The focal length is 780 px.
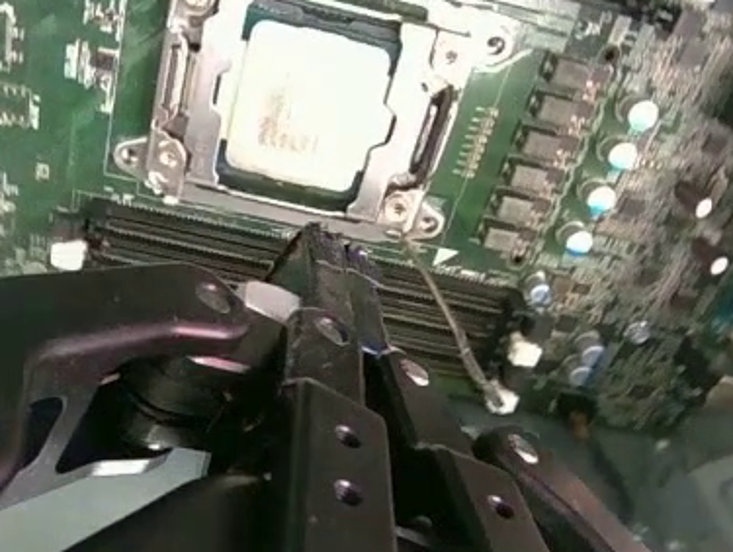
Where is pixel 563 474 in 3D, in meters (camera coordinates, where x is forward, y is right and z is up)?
(0.119, 0.029, -0.030)

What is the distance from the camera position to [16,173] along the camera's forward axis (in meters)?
0.23

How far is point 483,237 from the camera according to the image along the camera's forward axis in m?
0.24

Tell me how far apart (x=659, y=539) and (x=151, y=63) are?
0.21m

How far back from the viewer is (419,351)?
269 mm

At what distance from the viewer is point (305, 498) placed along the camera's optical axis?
0.08m

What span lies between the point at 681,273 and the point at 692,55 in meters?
0.07

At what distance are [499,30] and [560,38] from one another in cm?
1.7

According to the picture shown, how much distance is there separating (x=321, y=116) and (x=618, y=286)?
0.12 m

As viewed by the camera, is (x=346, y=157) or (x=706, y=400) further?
(x=706, y=400)

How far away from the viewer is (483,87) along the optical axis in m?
0.23

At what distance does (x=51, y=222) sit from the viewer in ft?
0.78

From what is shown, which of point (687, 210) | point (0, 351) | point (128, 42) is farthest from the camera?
point (687, 210)

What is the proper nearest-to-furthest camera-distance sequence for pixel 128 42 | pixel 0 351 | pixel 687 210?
1. pixel 0 351
2. pixel 128 42
3. pixel 687 210

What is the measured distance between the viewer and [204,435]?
0.358 feet

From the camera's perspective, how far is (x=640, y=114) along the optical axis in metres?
0.23

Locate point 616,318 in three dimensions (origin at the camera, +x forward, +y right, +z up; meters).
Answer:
(0.271, 0.083, -0.014)

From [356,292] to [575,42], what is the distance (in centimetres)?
11.9

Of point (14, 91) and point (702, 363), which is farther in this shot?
point (702, 363)

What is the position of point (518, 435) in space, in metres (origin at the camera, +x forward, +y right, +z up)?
(0.122, 0.023, -0.025)

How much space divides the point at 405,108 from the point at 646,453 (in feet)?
0.51

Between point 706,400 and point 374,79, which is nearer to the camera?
point 374,79

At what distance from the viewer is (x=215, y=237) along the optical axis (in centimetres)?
24.2
